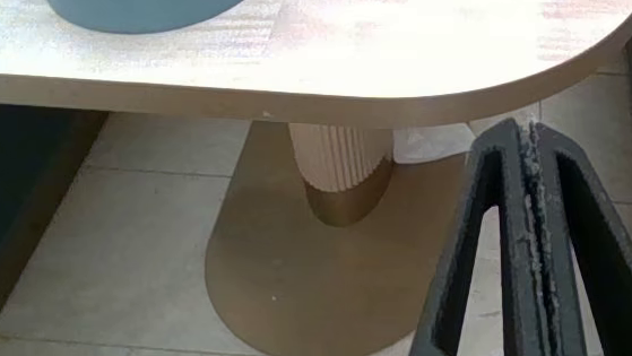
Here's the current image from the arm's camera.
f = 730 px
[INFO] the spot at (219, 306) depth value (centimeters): 115
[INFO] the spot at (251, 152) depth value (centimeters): 135
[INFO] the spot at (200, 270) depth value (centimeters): 120
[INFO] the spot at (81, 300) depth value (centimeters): 119
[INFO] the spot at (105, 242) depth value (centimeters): 126
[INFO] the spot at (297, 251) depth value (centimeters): 119
